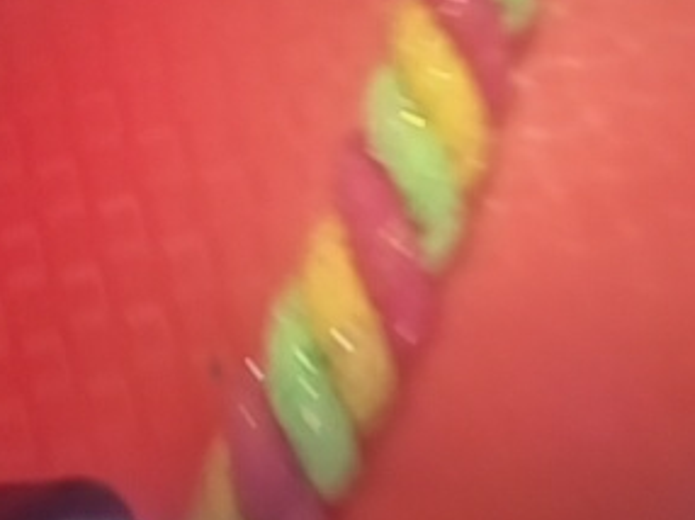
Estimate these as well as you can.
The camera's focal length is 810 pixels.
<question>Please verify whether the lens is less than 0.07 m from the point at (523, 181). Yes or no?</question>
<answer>no</answer>
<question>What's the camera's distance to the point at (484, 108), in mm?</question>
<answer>approx. 109 mm</answer>
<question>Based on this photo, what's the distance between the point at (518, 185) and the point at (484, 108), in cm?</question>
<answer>approx. 1.2 cm</answer>
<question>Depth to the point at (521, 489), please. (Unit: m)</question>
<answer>approx. 0.111 m</answer>
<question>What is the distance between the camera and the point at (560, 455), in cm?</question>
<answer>approx. 11.0 cm</answer>
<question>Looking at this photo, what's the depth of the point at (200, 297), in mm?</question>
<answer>approx. 122 mm</answer>
